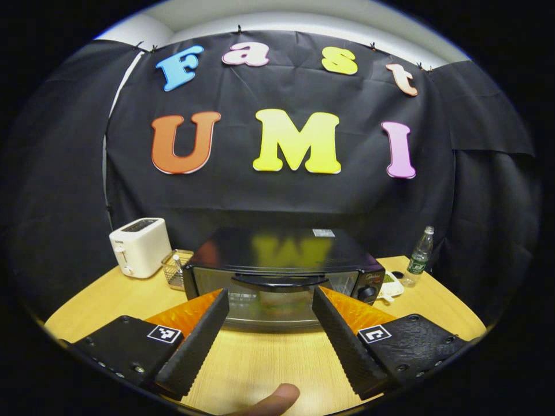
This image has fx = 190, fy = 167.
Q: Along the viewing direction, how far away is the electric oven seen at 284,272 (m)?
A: 0.243 m
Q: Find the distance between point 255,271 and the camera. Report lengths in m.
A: 0.241 m
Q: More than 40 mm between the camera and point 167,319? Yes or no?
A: yes
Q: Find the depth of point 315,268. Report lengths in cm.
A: 25.3 cm
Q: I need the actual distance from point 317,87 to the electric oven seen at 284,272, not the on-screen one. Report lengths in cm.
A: 82.3 cm
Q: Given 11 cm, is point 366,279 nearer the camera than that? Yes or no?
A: no
